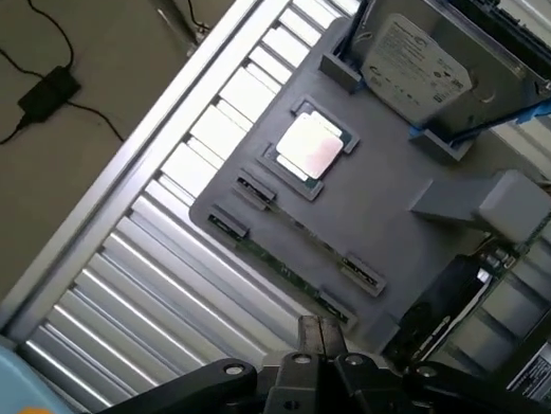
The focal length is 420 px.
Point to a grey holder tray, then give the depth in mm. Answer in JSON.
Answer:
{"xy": [391, 216], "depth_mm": 336}

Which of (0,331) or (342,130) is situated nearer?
(342,130)

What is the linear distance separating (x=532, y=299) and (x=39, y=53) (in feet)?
4.415

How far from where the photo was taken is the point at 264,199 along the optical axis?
1.041ft

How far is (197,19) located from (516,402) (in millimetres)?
1279

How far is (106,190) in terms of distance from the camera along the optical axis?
1.157 feet

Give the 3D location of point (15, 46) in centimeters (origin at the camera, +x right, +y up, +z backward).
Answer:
(-75.0, 46.4, -120.8)

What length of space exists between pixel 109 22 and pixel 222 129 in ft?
3.454

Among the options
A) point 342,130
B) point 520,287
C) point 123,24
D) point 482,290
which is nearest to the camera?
point 482,290

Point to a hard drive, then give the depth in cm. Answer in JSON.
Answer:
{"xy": [439, 52], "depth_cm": 21.7}

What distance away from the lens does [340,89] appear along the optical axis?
33.5cm

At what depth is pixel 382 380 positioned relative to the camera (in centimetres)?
9.8

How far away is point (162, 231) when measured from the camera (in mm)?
354

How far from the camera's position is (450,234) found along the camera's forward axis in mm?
335

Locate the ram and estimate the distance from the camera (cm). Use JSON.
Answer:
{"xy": [294, 256], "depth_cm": 34.1}

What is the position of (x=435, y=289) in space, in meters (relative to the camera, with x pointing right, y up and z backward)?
(0.117, -0.060, -0.300)

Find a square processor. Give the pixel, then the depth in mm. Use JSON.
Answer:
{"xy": [312, 147], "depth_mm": 324}

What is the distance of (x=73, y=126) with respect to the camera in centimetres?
120.4

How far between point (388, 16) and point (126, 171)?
9.51 inches

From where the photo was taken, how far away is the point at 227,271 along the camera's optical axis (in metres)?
0.352

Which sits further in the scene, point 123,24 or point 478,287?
point 123,24
